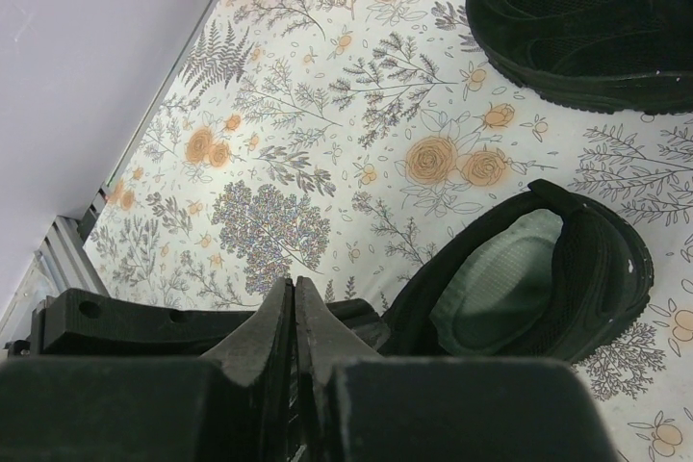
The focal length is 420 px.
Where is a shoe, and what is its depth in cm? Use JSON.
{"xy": [531, 289], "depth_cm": 21.9}
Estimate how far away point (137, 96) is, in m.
0.619
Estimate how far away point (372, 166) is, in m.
0.348
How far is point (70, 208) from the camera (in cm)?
66.8
